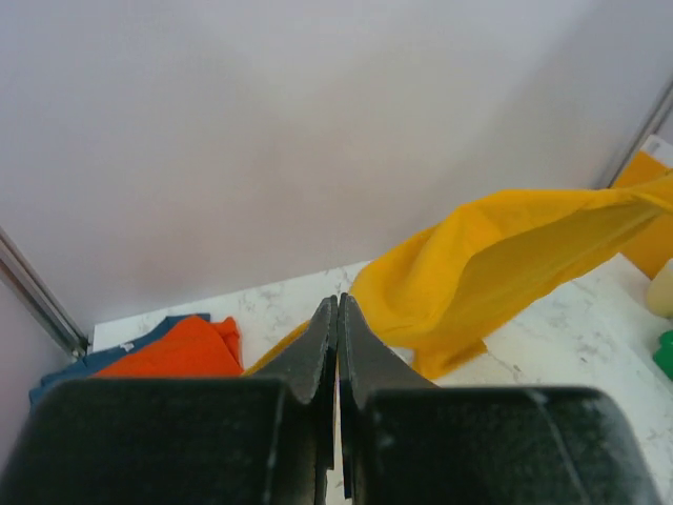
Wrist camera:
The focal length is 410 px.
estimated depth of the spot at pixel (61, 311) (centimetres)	69.5
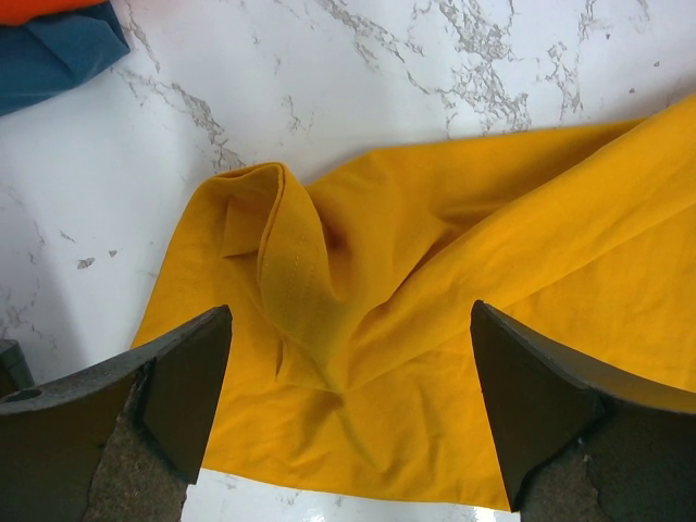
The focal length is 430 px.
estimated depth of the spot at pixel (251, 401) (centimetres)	25.3
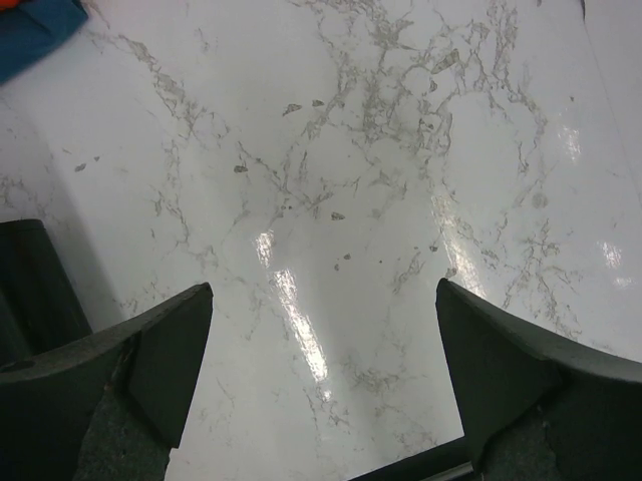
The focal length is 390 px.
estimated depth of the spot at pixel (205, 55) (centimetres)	30.2
